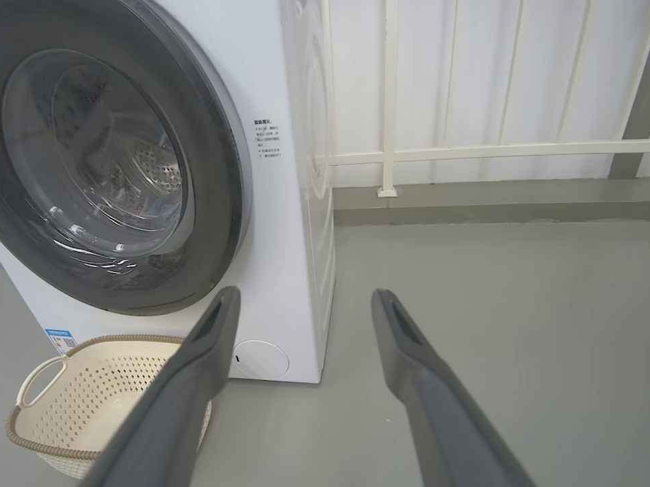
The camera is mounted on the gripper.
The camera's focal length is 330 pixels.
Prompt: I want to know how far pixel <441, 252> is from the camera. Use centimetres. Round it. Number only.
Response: 107

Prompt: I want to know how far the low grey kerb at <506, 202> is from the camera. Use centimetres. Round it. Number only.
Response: 119

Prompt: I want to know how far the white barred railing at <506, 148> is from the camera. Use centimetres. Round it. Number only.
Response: 120

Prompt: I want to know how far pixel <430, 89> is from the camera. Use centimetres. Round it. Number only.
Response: 115

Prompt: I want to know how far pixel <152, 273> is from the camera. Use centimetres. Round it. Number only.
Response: 49

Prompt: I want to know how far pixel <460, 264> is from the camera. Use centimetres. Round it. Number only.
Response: 100

